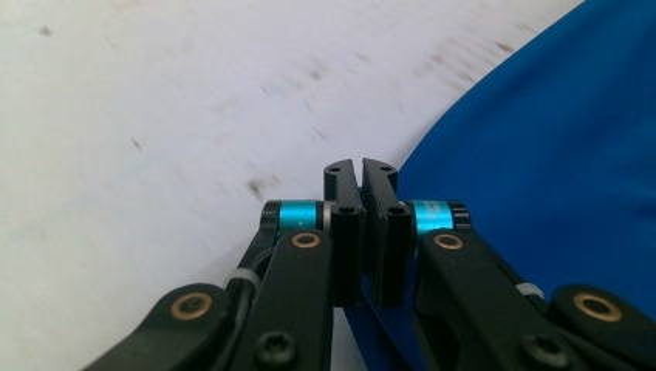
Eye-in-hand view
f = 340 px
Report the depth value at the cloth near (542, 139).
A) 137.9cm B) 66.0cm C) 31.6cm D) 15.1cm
D
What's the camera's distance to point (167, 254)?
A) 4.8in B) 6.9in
A
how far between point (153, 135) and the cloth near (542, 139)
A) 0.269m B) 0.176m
B
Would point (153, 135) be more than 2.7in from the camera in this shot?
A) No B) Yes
B
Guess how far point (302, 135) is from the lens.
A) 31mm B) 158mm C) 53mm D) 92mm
B
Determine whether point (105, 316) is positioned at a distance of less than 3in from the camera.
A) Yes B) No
B
